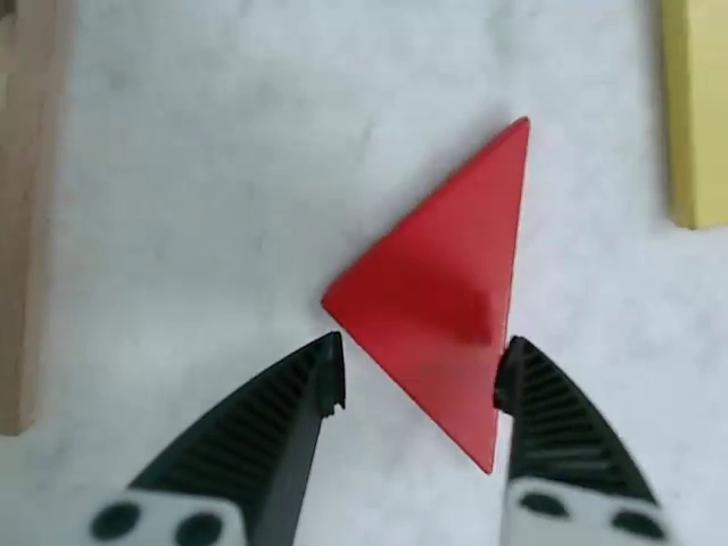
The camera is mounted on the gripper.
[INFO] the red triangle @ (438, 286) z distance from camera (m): 0.141
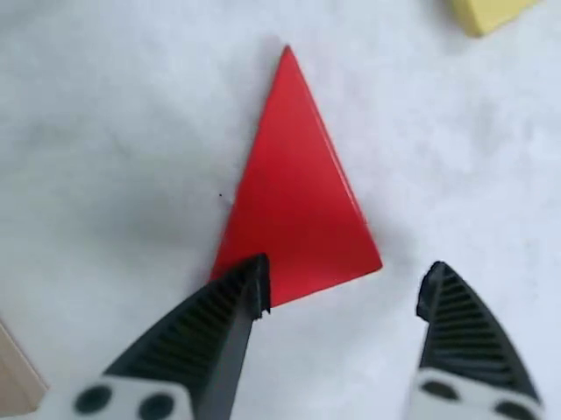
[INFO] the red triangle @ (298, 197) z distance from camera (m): 0.112
